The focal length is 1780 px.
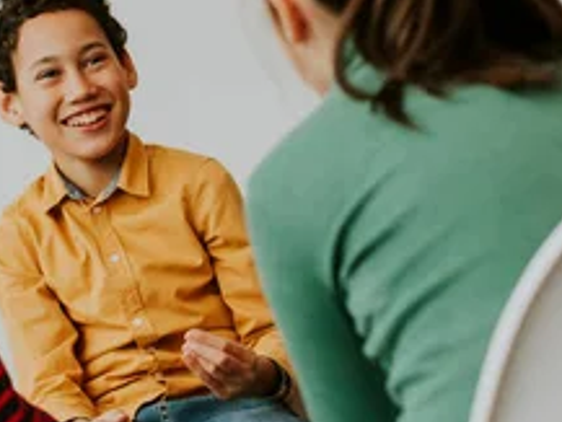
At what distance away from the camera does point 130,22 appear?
3.21 metres

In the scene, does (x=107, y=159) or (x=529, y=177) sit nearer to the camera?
(x=529, y=177)

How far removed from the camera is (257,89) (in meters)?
3.35

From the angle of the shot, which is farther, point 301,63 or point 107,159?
point 107,159

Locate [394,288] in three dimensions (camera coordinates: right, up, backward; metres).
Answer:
(0.08, -0.06, -1.31)

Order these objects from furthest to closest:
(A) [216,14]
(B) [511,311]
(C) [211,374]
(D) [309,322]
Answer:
(A) [216,14]
(C) [211,374]
(D) [309,322]
(B) [511,311]

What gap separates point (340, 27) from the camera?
1408 mm

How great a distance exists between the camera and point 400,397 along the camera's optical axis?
4.42 ft

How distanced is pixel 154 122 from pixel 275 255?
1930mm

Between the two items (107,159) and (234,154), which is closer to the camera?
(107,159)

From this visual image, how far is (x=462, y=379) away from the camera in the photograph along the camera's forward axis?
1.29 m

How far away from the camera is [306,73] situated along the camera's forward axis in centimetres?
152

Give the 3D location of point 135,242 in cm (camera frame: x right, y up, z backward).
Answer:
(-19, -4, -237)

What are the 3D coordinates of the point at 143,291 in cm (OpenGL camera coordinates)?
(-18, -11, -236)

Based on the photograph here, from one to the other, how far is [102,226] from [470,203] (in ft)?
3.82

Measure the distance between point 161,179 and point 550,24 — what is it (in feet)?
3.51

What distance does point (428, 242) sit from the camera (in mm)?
1295

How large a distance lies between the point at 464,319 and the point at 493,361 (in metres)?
0.13

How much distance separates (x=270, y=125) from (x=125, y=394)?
1.14 m

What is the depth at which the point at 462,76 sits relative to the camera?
135cm

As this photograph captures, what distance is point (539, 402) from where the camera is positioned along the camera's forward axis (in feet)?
3.88

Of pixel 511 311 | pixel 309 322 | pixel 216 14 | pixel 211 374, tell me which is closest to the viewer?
pixel 511 311

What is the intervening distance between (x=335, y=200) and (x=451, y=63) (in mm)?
144
